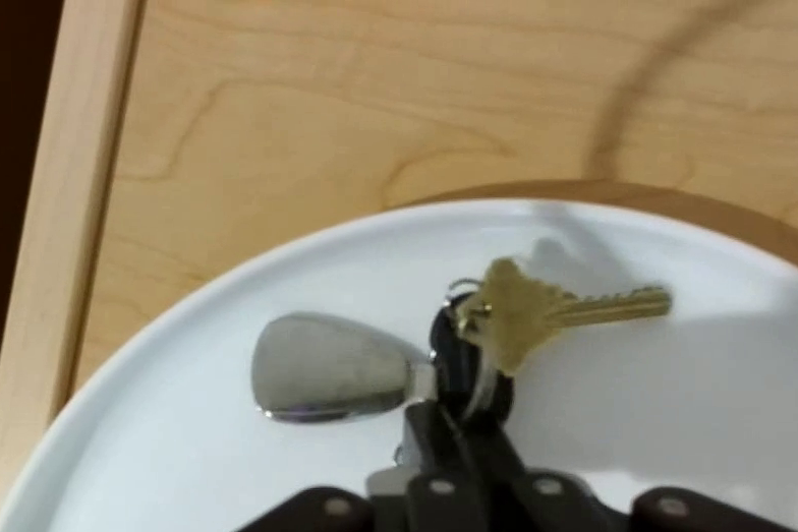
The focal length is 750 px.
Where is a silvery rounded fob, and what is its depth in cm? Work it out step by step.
Position in the image: (329, 369)
Edge pixels: (341, 317), (341, 419)
Span in pixels = 419 - 317 = 102 px
True span ~ 2.4 cm
Distance from the camera = focal length * true span / span in pixels = 750 * 2.4 / 102 = 17.6 cm
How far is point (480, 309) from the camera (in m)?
0.16
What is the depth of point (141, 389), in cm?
17.7
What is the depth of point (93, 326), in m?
0.19
